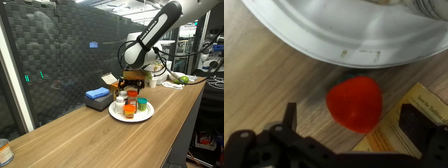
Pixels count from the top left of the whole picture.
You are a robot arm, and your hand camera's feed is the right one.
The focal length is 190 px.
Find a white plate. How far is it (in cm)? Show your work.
Position in the image: (311, 38)
Opposite edges: (244, 4), (439, 52)
Size in the image = √((439 − 244)² + (52 − 4)²) = 201 px
Physical size ≈ 14.6 cm
Distance = focal length × physical size ÷ size in the image = 190 × 14.6 ÷ 201 = 13.8 cm
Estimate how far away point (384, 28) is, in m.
0.150
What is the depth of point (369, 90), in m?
0.147
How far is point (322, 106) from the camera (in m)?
0.188
